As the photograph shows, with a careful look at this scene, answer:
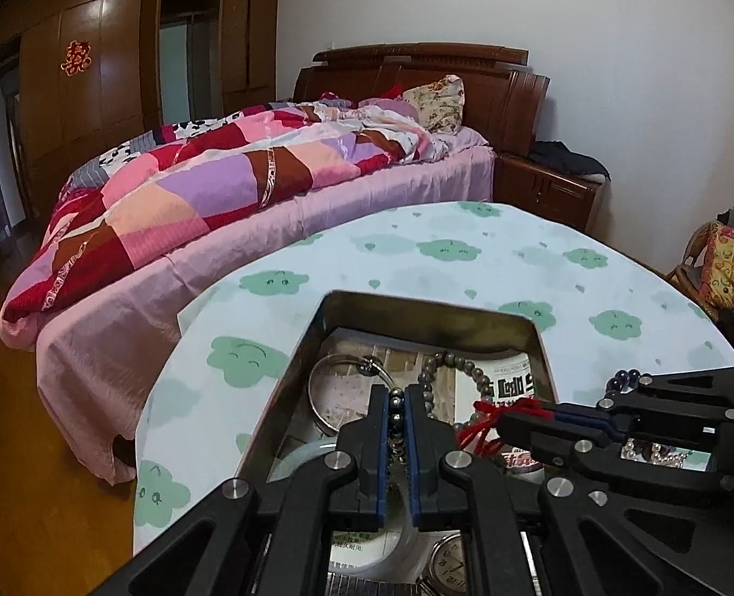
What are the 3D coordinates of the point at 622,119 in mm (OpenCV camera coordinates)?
(1297, -953, 1146)

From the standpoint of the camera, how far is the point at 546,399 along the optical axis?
0.168 metres

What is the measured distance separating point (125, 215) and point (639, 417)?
890 millimetres

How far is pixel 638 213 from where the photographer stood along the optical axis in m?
1.306

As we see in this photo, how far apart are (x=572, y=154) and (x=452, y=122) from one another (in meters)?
0.660

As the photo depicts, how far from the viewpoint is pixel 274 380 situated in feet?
0.705

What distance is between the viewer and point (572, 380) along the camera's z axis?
0.216 meters

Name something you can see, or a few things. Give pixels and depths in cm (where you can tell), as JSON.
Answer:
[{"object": "open metal tin", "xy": [431, 309], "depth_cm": 22.3}, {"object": "nightstand", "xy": [551, 190], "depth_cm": 132.0}, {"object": "wristwatch", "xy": [445, 565], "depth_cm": 11.5}, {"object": "patchwork quilt", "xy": [215, 179], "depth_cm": 74.2}, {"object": "red cord necklace", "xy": [497, 414]}]

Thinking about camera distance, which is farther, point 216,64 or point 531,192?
point 216,64

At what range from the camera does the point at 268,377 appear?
21.6cm

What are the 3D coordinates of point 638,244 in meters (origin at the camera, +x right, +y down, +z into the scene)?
(1.502, -0.320, 1.377)

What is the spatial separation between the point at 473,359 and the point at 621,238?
1.857m

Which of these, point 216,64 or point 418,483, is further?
point 216,64

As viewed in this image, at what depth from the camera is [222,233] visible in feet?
2.392

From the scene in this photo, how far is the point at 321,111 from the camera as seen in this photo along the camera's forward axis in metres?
1.467

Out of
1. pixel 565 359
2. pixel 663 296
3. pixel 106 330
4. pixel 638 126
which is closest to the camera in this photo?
pixel 565 359

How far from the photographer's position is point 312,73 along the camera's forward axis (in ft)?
7.504

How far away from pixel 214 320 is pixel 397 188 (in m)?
0.934
